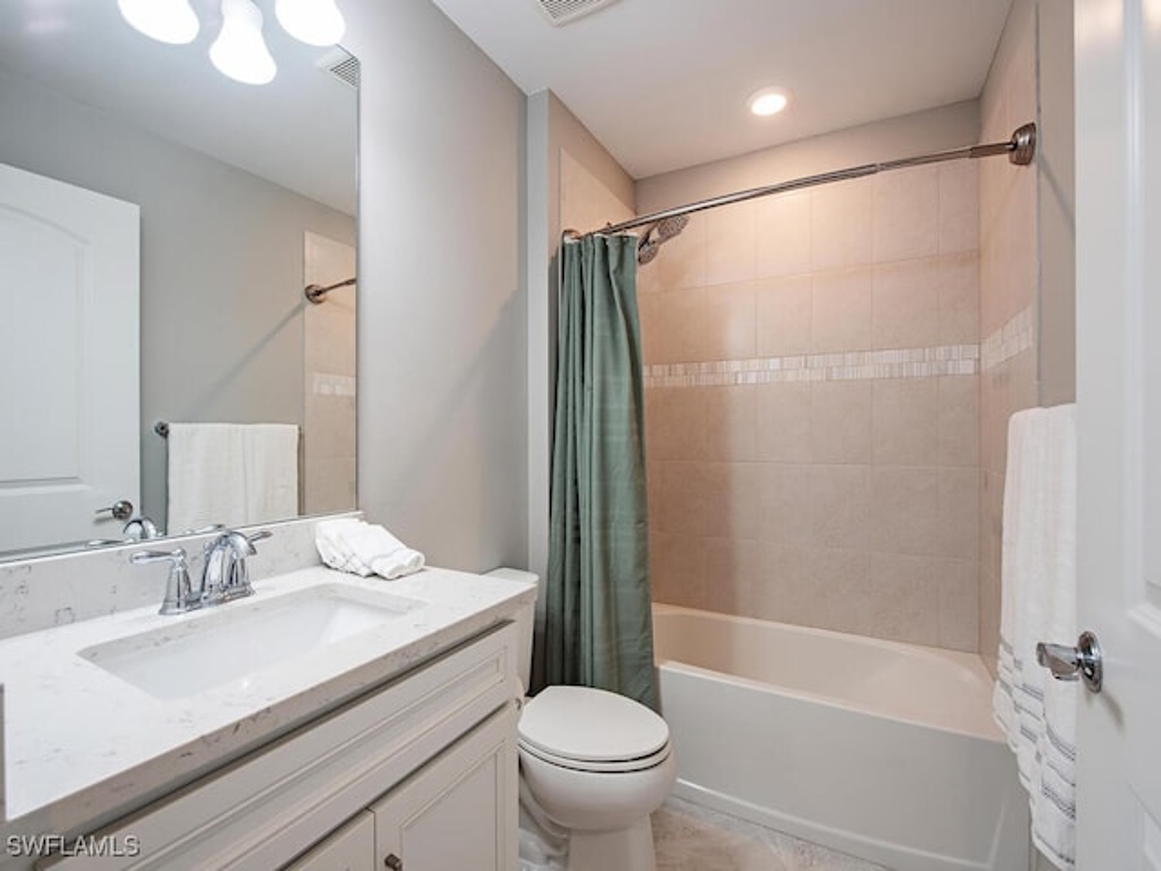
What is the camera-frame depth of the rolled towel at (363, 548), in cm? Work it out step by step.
Edge pixels: (314, 536), (425, 563)
Actual span across the line of sight ≈ 25.3 cm
Span in pixels = √((425 - 314)² + (563 - 536)²) = 114 px
Focal length ≈ 510 px
Depth = focal length × actual span / span in pixels = 510 × 25.3 / 114 = 113.2 cm
